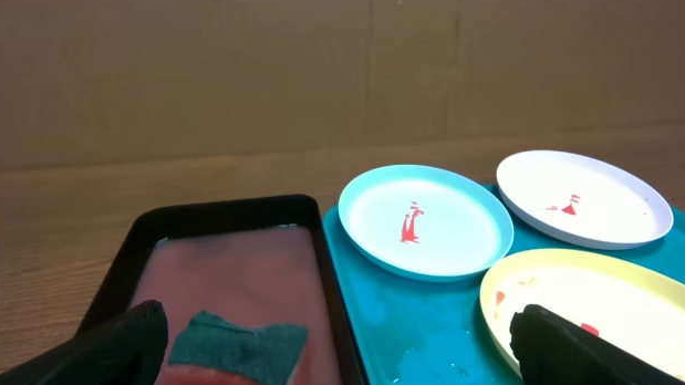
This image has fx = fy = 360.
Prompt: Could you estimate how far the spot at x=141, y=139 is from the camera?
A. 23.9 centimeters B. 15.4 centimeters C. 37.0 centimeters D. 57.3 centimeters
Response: D.

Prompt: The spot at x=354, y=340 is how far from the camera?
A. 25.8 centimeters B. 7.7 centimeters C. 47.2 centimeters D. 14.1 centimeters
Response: A.

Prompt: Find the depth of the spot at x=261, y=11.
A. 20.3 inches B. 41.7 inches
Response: A.

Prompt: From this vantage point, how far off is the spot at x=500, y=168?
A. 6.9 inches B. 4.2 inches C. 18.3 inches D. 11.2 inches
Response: C.

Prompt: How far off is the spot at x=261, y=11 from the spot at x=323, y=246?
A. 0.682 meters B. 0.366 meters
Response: B.

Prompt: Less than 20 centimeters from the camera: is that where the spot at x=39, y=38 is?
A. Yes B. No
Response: B.

